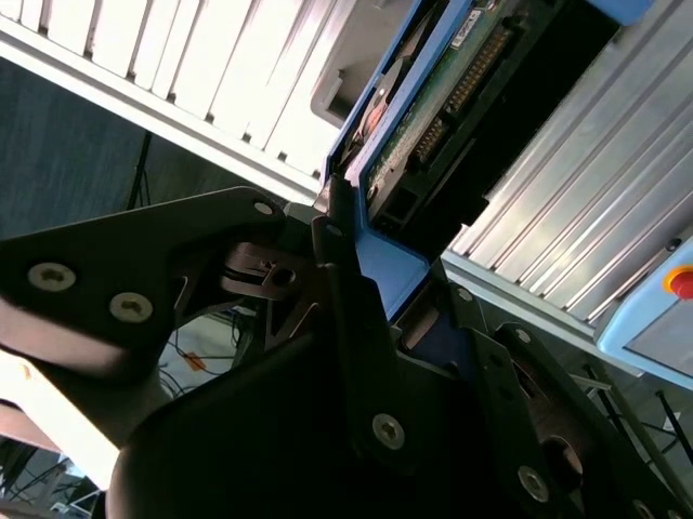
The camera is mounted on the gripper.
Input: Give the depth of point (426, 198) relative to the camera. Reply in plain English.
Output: Around 0.128 meters.
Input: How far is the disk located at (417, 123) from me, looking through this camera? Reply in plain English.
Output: Its depth is about 0.132 meters.
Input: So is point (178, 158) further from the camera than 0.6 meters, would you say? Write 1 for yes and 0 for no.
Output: 1
